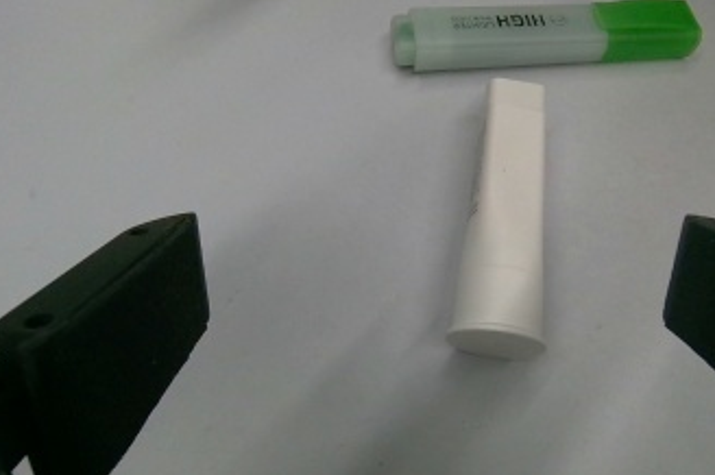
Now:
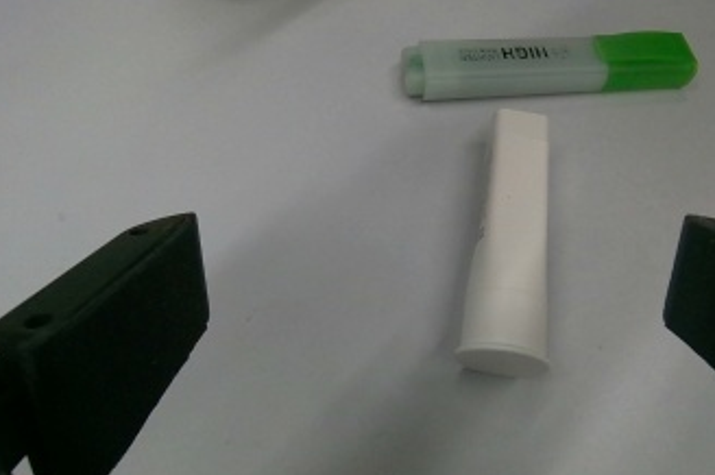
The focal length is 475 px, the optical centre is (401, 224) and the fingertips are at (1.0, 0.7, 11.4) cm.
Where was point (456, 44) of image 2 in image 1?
[449, 12]
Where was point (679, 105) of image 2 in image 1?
[681, 76]
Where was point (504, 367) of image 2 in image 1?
[498, 348]
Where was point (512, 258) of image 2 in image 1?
[507, 234]
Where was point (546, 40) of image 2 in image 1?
[543, 7]
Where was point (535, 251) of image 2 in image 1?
[531, 227]
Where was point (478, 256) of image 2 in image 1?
[471, 232]
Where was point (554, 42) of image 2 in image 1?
[552, 9]
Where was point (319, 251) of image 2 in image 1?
[306, 231]
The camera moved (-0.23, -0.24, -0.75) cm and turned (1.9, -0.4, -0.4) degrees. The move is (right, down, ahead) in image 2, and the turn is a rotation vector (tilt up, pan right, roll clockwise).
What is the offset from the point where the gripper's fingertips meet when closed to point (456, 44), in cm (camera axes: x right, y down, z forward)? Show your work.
Same point in image 1: (449, 12)
Lens distortion: small
With the camera's turn undone = (449, 12) rotated by (-1.9, 0.4, 0.4) degrees = (453, 31)
Shift in y = 31 - 44 = -13 px
Pixels from centre = 31 - 224 = -193 px
Depth = (focal length * move down - pixels from centre * move ahead) / shift = (475 * (-0.24) - (-193) * (-0.75)) / (-13) = (-114 - 144.75) / (-13) = -258.75 / (-13) = 19.9 cm
Right of the camera = (x - centre x) * depth / focal length = (456 - 401) * 19.9 / 475 = 2.3 cm
Down from the camera = (y - centre y) * depth / focal length = (44 - 224) * 19.9 / 475 = -7.5 cm
From the fingertips = (right, down, depth) - fingertips = (2.3, -7.5, 19.9) - (1.0, 0.7, 11.4) = (1.3, -8.2, 8.5) cm
Between the fingers? no
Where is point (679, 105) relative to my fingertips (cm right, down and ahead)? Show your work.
Same point in image 1: (681, 76)
Lens distortion: small
With the camera's turn undone = (681, 76) rotated by (-1.9, 0.4, 0.4) degrees = (684, 94)
Shift in y = 94 - 105 = -11 px
Pixels from centre = 94 - 224 = -130 px
Depth = (focal length * move down - pixels from centre * move ahead) / shift = (475 * (-0.24) - (-130) * (-0.75)) / (-11) = (-114 - 97.5) / (-11) = -211.5 / (-11) = 19.2 cm
Right of the camera = (x - centre x) * depth / focal length = (679 - 401) * 19.2 / 475 = 11.2 cm
Down from the camera = (y - centre y) * depth / focal length = (105 - 224) * 19.2 / 475 = -4.8 cm
From the fingertips = (right, down, depth) - fingertips = (11.2, -4.8, 19.2) - (1.0, 0.7, 11.4) = (10.2, -5.5, 7.8) cm
Between the fingers? no
